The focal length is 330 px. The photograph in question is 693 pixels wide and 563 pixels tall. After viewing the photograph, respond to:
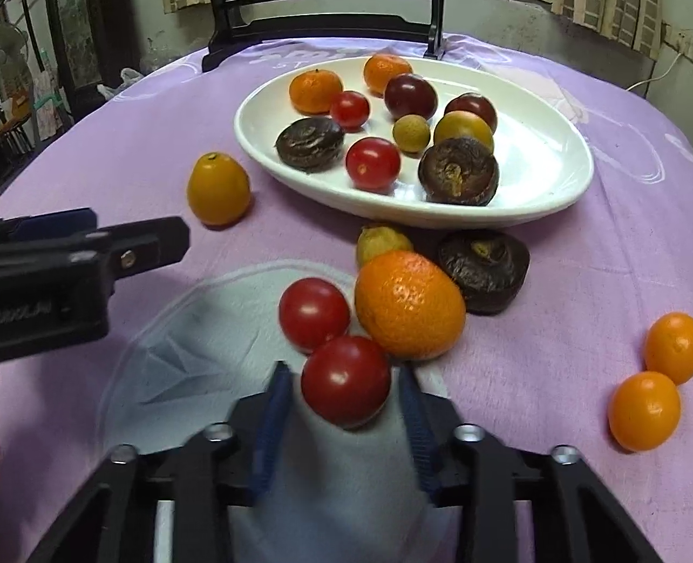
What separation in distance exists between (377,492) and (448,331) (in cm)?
6.3

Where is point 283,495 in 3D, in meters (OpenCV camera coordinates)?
(-0.023, 0.076, 0.100)

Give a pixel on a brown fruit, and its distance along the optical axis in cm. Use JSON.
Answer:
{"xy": [484, 270], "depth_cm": 13.3}

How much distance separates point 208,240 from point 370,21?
0.411 metres

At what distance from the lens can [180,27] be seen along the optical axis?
0.971 meters

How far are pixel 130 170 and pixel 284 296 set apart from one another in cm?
21.9

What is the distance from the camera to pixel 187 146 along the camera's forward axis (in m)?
0.248

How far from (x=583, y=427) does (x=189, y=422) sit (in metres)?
0.165

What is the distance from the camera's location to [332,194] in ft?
0.465

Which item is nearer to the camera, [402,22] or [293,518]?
[293,518]

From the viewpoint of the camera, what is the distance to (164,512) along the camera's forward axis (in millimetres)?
91

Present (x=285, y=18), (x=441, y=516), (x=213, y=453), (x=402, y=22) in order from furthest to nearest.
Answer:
(x=285, y=18)
(x=402, y=22)
(x=441, y=516)
(x=213, y=453)

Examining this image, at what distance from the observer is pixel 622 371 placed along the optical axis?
0.385 feet

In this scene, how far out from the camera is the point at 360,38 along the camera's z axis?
0.430 m

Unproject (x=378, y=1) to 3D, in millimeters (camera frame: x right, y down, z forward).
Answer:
(102, -885, 770)

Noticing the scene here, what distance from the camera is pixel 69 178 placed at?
24.4 cm

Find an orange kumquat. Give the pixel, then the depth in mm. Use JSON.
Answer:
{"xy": [218, 190], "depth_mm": 162}

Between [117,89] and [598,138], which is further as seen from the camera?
[117,89]

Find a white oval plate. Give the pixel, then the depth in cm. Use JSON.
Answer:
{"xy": [538, 156], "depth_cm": 20.8}

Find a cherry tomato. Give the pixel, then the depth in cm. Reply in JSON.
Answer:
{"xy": [346, 381], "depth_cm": 10.2}

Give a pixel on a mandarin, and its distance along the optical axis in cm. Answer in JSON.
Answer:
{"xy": [411, 305], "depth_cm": 10.9}

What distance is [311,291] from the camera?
0.127 meters
